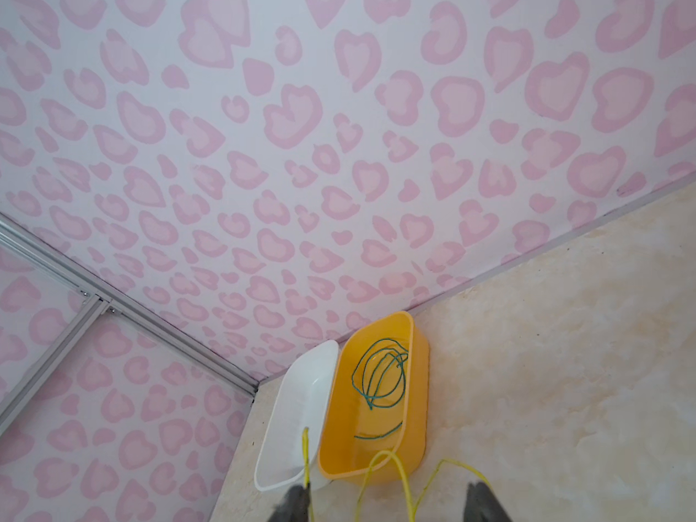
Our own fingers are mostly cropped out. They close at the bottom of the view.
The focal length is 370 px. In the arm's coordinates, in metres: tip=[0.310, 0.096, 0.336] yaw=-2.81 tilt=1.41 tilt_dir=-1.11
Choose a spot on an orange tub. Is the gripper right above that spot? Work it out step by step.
Orange tub: pixel (421, 397)
Going straight down, the gripper lands: below the image
Offset right in the image ≈ -0.172 m
Offset up in the image ≈ 0.283 m
Image right, in the arm's axes = (cos(yaw), sin(yaw)) = (cos(-2.81), sin(-2.81)) = (-0.946, -0.326)
Image up, in the arm's axes = (-sin(yaw), cos(yaw)) = (0.326, -0.946)
Move = offset right × image right + offset up × image up = -0.172 × (-0.946, -0.326) + 0.283 × (0.326, -0.946) = (0.255, -0.212) m
New position = tip + move = (0.310, 0.096) + (0.255, -0.212) = (0.565, -0.116) m
Distance to move = √(0.255² + (-0.212)²) = 0.332 m
Lined up (within 0.02 m)? 0.332 ≥ 0.02, so no
